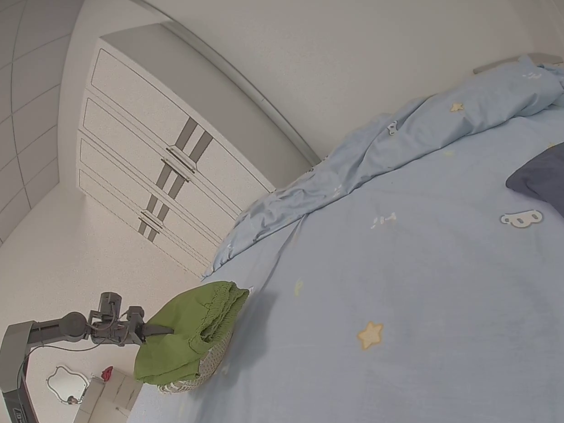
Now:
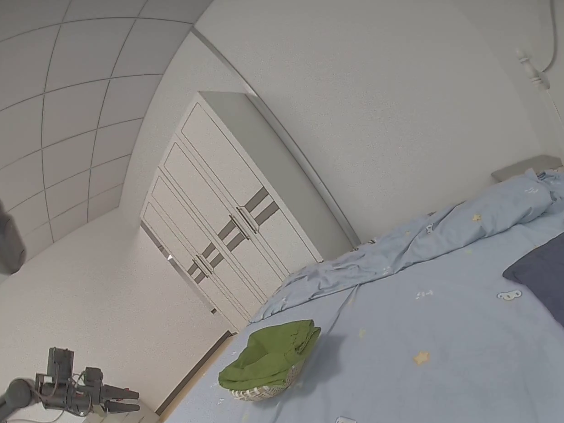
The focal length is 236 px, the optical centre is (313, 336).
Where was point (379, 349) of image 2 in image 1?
[315, 316]
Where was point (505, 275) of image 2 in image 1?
[510, 184]
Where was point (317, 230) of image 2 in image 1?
[264, 155]
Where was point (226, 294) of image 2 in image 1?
[183, 246]
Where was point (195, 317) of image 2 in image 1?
[163, 278]
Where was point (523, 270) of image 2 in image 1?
[541, 178]
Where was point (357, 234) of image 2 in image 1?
[315, 152]
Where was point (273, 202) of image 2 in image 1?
[205, 133]
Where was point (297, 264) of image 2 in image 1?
[248, 199]
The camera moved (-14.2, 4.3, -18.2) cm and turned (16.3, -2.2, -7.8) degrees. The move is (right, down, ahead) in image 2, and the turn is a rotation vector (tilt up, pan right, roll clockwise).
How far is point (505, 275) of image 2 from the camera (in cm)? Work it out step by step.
Same point in image 1: (510, 184)
Lens distortion: too large to triangulate
Estimated depth: about 43.6 cm
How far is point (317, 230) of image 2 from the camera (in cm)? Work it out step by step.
Same point in image 1: (264, 155)
Lens distortion: too large to triangulate
Estimated depth: about 161.8 cm
